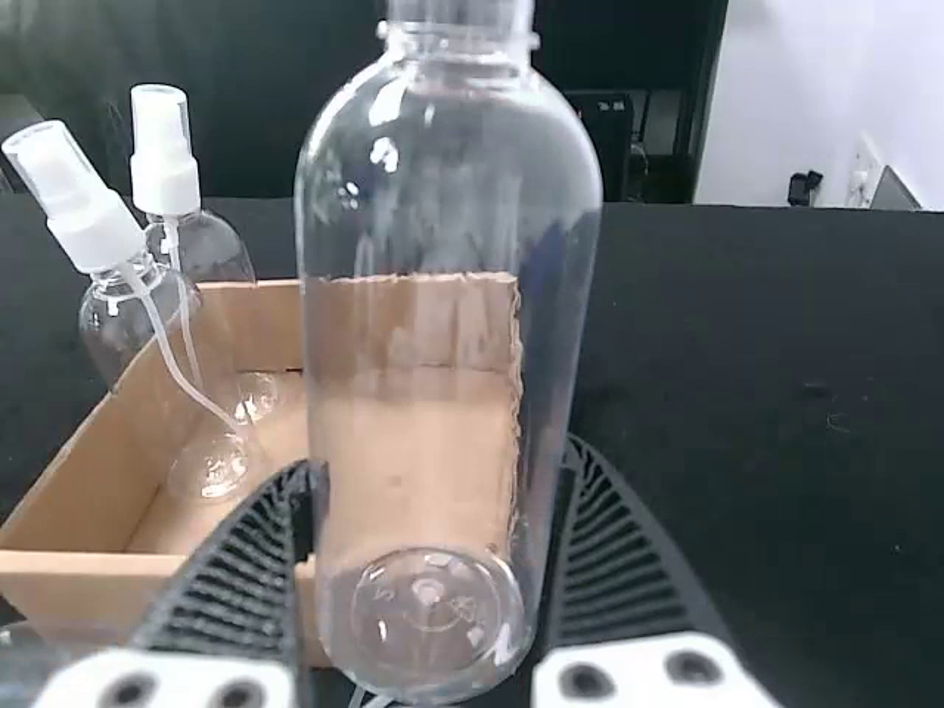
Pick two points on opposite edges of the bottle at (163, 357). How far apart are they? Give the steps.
Physical span ≈ 15.1 cm
Endpoints: (34, 126), (238, 489)
Apparent span = √((238 − 34)² + (489 − 126)²) = 416 px
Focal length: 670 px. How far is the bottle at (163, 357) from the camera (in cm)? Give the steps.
Distance = focal length × physical span / apparent span = 670 × 15.1 / 416 = 24.3 cm
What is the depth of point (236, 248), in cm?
28.5
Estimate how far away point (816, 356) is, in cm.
30.2
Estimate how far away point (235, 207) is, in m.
0.474
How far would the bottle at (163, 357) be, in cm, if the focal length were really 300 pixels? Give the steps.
Distance = focal length × physical span / apparent span = 300 × 15.1 / 416 = 10.9 cm
